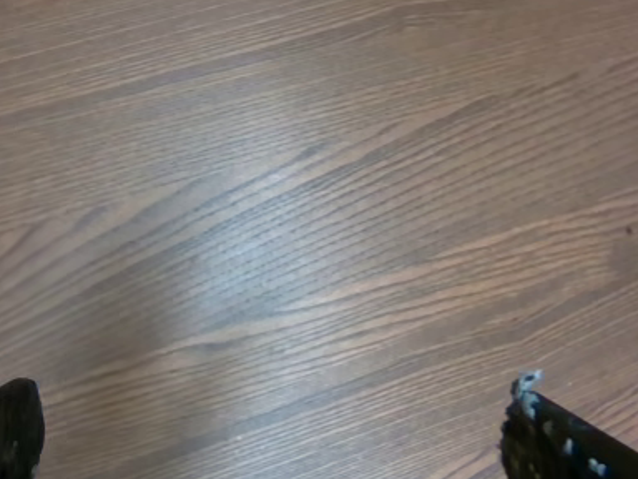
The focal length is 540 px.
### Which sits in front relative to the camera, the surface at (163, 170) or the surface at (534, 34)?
The surface at (163, 170).

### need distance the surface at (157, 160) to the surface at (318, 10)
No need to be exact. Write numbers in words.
Twenty centimetres.

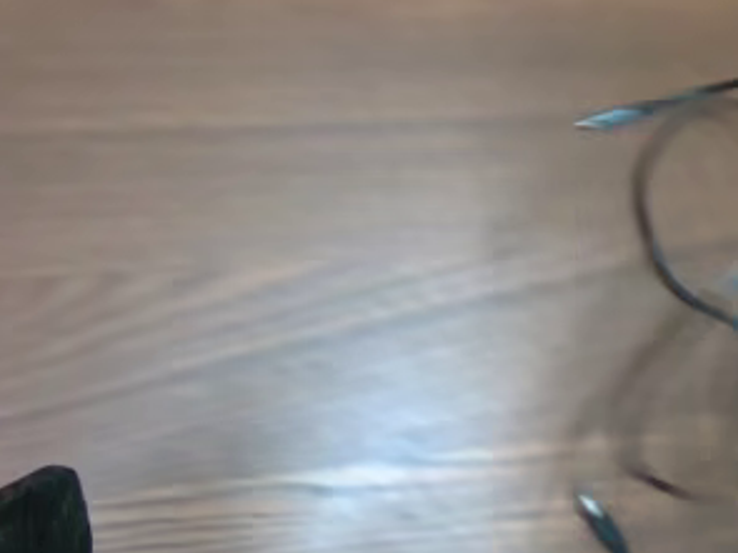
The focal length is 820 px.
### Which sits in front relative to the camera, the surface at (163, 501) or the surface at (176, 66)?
The surface at (163, 501).

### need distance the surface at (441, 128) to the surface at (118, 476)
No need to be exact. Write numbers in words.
Twenty-eight centimetres.

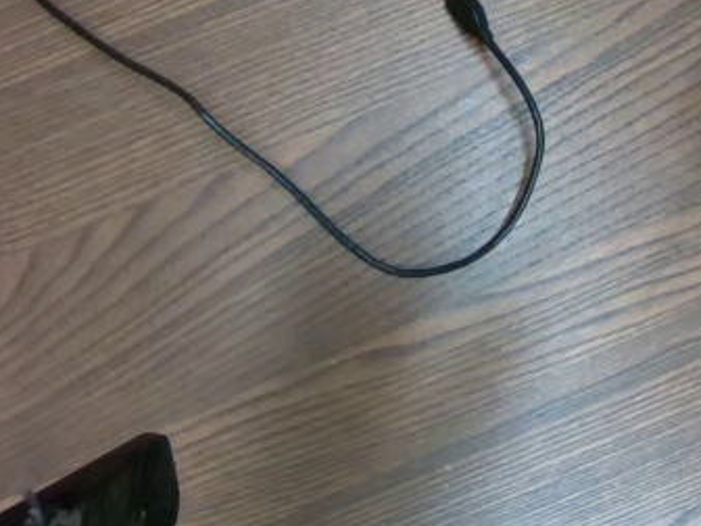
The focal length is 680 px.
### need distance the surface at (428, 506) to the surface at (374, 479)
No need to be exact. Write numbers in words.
Three centimetres.

